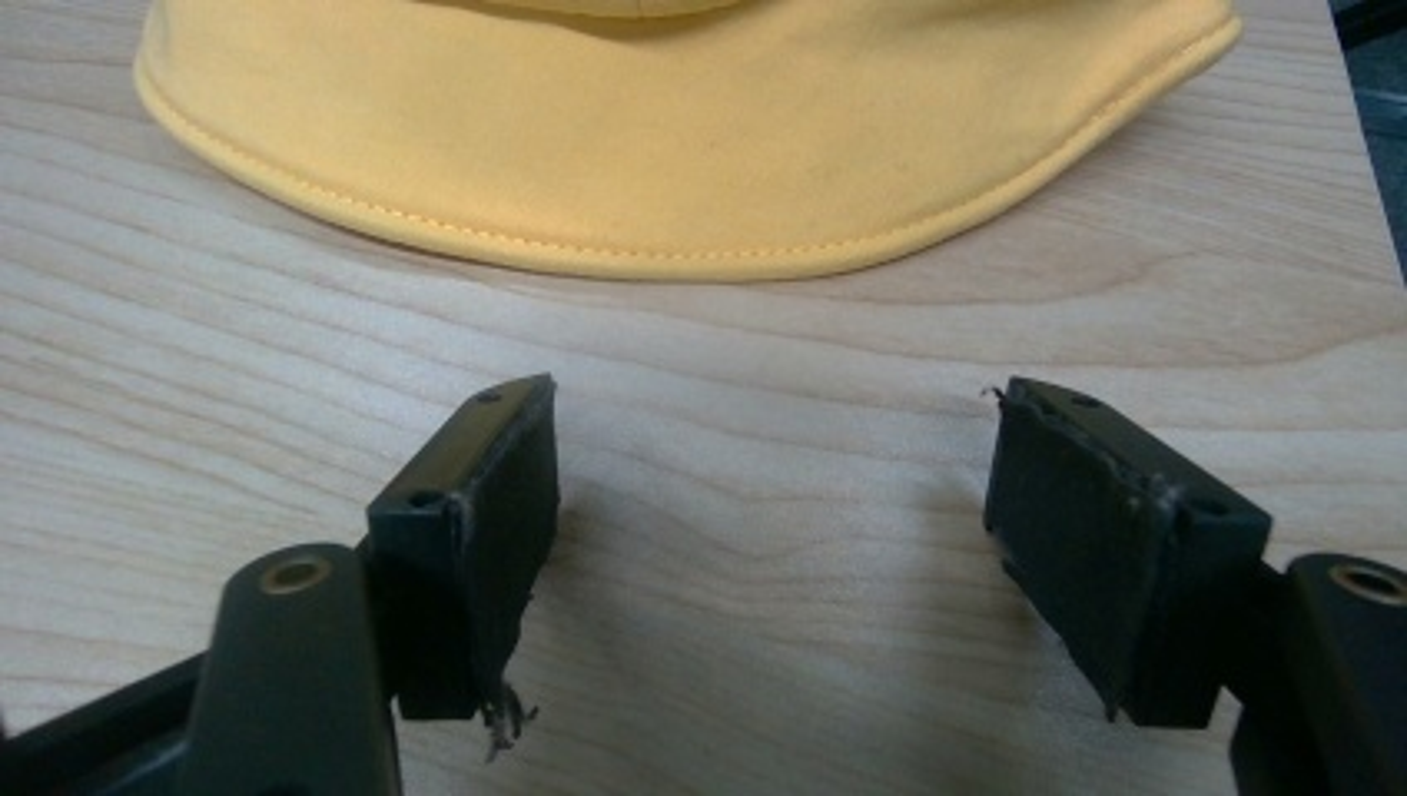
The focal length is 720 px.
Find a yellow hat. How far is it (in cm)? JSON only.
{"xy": [638, 140], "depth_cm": 12.5}
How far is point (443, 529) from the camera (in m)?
0.063
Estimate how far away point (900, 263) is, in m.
0.132
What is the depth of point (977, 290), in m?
0.129
